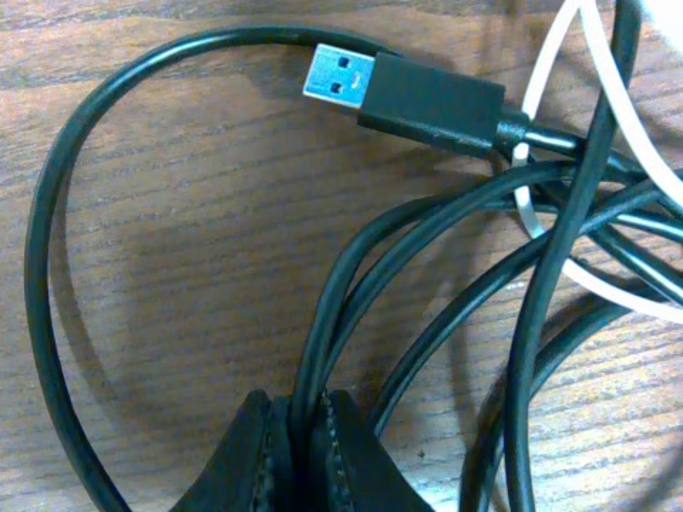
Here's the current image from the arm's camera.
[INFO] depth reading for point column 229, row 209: 107mm
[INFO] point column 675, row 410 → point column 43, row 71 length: 171mm
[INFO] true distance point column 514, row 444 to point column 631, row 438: 34mm
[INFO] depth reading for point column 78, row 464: 96mm
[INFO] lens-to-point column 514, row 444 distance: 100mm
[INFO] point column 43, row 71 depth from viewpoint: 105mm
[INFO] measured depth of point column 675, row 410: 115mm
